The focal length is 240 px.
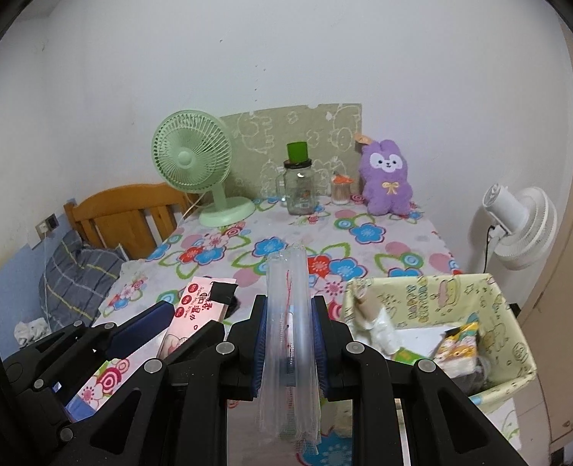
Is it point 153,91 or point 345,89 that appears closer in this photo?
point 345,89

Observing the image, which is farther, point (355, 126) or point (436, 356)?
point (355, 126)

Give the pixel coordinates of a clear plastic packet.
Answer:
[289,334]

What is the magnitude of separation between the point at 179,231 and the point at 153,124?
0.412 m

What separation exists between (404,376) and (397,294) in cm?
19.5

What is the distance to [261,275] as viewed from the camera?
1.397ft

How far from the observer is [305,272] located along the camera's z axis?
11.5cm

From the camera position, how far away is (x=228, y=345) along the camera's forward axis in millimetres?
76

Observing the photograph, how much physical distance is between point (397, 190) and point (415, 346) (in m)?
0.405

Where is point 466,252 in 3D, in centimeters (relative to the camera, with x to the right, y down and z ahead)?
(71.0, 6.6, 72.8)

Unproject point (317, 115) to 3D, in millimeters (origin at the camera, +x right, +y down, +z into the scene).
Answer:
(87, -336, 609)

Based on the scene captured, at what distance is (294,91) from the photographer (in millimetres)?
581

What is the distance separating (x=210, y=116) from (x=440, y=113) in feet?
2.078

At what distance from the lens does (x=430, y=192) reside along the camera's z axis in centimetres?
65.4

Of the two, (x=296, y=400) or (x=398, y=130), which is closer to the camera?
(x=296, y=400)

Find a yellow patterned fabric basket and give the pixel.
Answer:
(494, 318)

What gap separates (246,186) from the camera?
75.3 centimetres

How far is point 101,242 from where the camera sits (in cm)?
99.9

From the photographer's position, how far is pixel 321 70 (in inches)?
21.16
